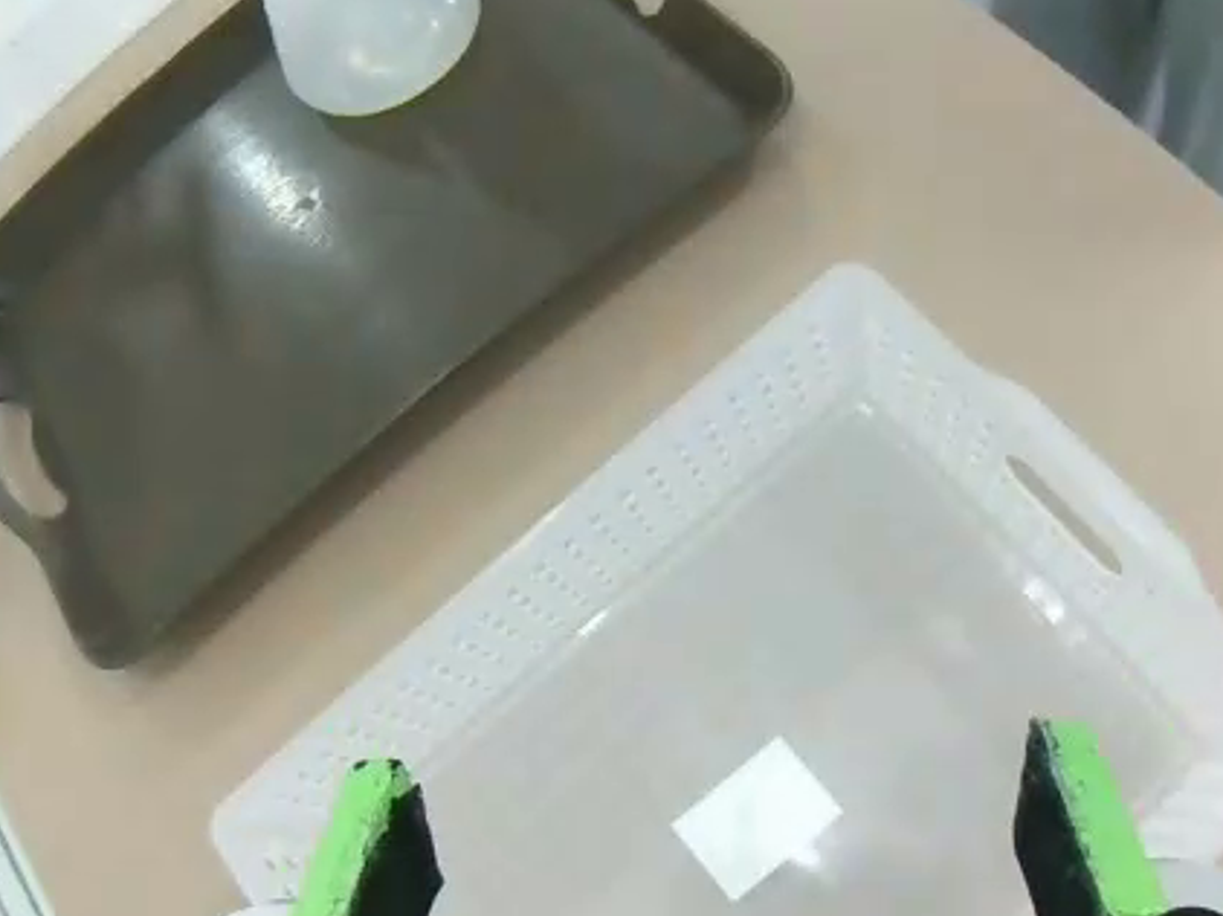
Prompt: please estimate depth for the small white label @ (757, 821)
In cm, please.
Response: Somewhere near 36.4 cm.

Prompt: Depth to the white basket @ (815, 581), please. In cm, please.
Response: About 38.4 cm.

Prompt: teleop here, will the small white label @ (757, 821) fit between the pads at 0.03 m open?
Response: no

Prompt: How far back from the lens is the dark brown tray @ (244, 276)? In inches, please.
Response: I'd say 18.2 in.

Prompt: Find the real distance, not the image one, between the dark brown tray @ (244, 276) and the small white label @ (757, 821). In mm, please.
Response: About 343 mm, straight-line.

